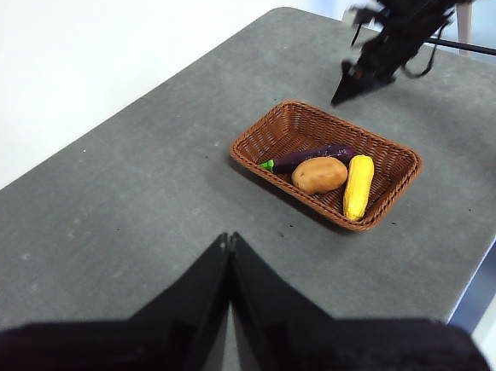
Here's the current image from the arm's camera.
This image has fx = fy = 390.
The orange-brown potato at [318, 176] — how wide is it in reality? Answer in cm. About 6 cm
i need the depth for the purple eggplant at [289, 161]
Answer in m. About 0.71 m
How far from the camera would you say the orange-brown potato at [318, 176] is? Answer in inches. About 26 in
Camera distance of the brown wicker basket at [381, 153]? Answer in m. About 0.69 m
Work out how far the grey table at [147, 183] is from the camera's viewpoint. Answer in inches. About 30 in
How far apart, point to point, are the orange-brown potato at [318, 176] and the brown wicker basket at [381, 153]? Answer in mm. About 130 mm
